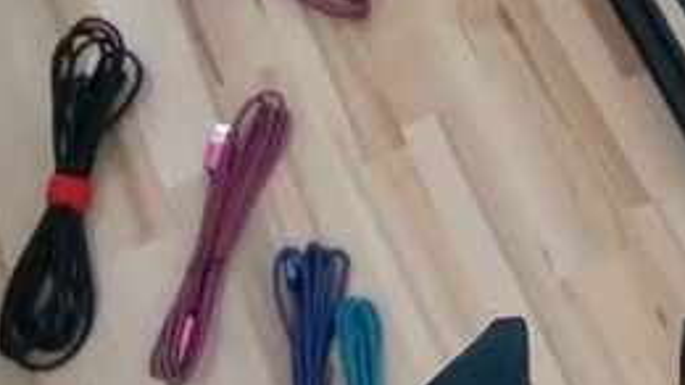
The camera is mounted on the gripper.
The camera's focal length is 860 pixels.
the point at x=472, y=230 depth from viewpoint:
496 millimetres.
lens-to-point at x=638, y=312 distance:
466 millimetres.
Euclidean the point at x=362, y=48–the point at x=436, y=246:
135 millimetres.
